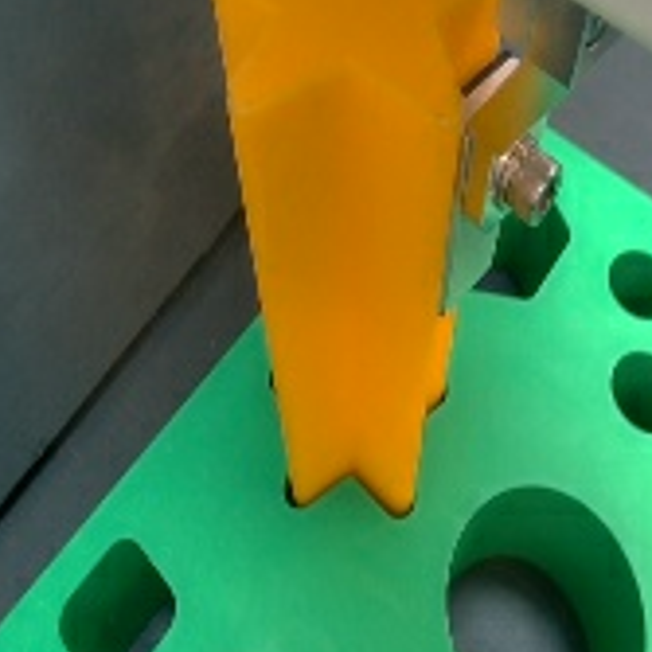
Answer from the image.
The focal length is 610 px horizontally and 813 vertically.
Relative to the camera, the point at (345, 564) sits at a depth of 17.0 centimetres.
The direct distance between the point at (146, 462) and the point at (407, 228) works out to 11.1 centimetres.
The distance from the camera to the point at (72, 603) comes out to 17.4 centimetres.
